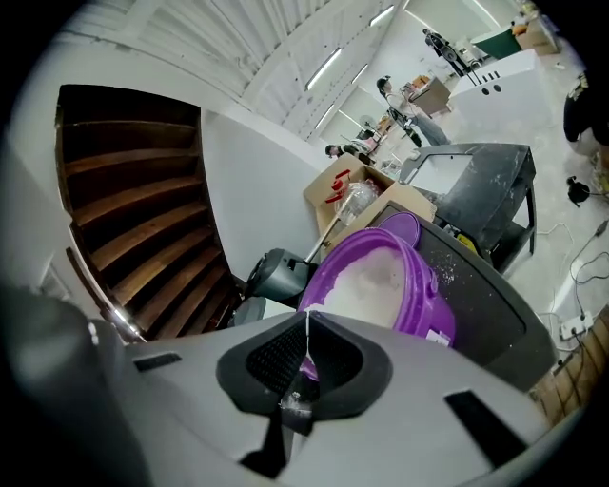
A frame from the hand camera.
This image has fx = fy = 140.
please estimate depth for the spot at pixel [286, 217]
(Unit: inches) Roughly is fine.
58 in
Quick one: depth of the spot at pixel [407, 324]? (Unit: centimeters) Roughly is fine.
7 cm
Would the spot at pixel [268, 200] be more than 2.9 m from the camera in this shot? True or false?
false
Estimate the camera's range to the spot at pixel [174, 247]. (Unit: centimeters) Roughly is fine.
102 cm
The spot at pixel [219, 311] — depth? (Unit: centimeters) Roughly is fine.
159 cm
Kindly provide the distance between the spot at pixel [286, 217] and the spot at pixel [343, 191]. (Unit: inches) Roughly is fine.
35 in
